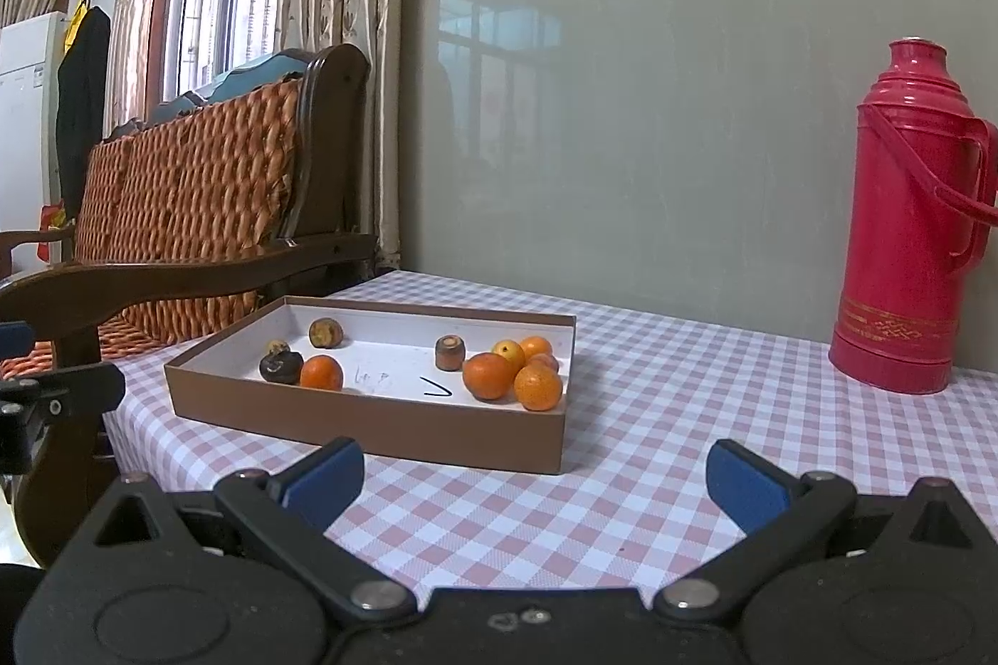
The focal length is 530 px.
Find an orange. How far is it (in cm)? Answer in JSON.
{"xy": [535, 385], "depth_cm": 42.1}
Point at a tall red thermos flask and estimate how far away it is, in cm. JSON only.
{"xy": [927, 173], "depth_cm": 36.1}
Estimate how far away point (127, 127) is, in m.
1.35
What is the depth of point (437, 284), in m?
0.82
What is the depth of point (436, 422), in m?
0.34
